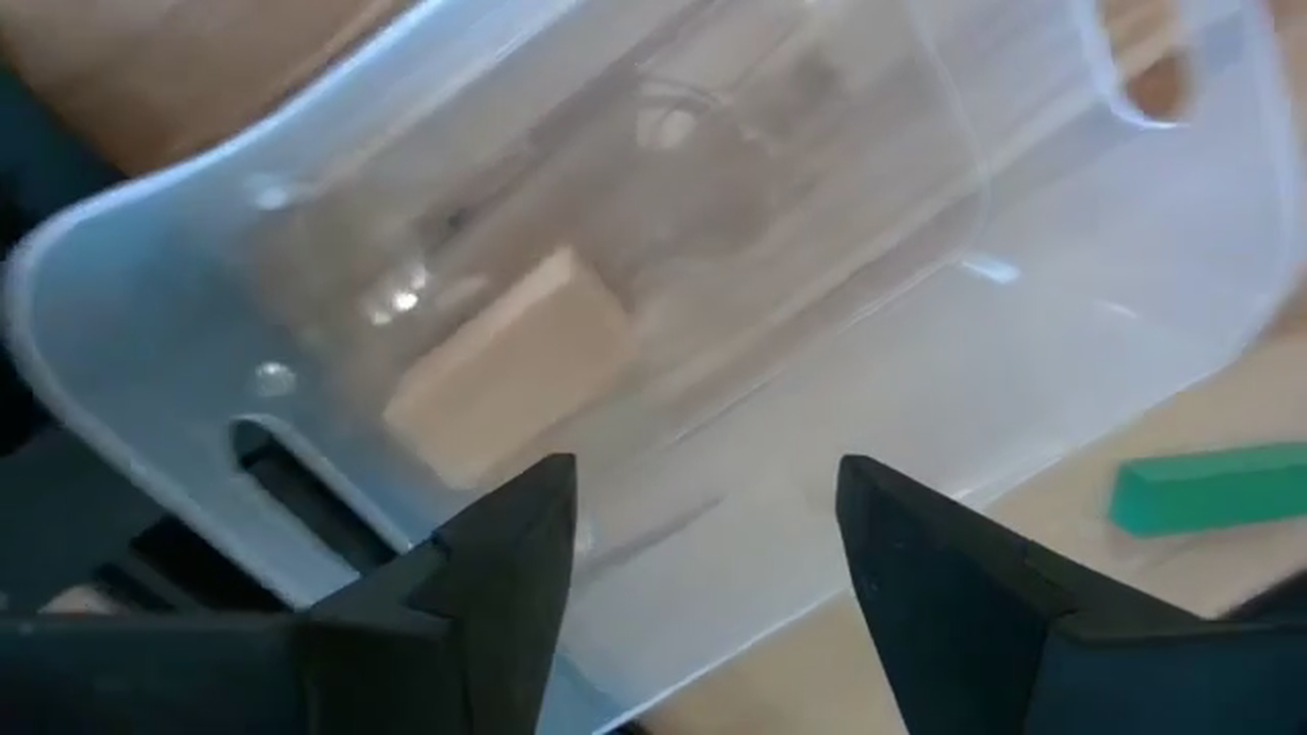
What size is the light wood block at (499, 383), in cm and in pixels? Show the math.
True span ≈ 6.5 cm
Edges: (414, 453), (611, 293)
Span in the image = √((611 - 414)² + (453 - 293)²) = 254 px
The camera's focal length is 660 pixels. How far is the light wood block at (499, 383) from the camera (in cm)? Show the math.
Distance = focal length × true span / span in the image = 660 × 6.5 / 254 = 16.9 cm
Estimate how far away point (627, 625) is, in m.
0.244
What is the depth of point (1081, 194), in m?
0.201
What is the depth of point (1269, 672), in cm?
4.0
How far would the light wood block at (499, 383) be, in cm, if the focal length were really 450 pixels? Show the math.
Distance = focal length × true span / span in the image = 450 × 6.5 / 254 = 11.5 cm
